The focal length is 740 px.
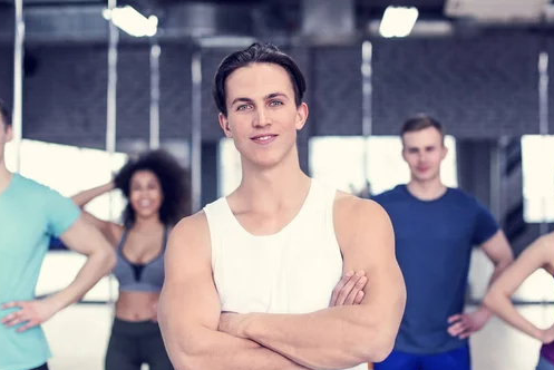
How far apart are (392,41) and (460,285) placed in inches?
244

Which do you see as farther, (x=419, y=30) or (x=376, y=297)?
(x=419, y=30)

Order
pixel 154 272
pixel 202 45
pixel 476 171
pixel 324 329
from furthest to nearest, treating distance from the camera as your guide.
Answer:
pixel 476 171 → pixel 202 45 → pixel 154 272 → pixel 324 329

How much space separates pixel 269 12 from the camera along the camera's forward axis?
809 centimetres

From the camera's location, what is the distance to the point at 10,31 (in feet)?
23.8

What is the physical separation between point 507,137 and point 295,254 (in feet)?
25.3

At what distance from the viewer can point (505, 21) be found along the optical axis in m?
7.47

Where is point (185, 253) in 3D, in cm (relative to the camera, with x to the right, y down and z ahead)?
(-18, 14, 147)

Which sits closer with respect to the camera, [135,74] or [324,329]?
[324,329]

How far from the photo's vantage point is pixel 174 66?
8.70m

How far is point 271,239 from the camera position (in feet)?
4.74

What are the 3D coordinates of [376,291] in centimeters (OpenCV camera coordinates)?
(19, 21, 144)

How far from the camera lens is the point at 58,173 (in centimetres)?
885

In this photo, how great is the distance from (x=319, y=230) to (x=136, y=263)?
6.55 feet

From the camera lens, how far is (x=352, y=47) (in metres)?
8.72

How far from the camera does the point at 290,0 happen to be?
28.6 ft

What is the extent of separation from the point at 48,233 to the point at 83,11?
17.1 ft

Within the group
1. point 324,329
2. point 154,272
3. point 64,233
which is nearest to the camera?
point 324,329

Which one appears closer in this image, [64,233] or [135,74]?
[64,233]

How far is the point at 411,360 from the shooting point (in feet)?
9.06

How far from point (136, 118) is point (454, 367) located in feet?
21.4

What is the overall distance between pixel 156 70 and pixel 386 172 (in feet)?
12.6

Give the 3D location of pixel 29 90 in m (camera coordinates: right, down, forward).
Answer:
(-2.92, -1.11, 8.82)
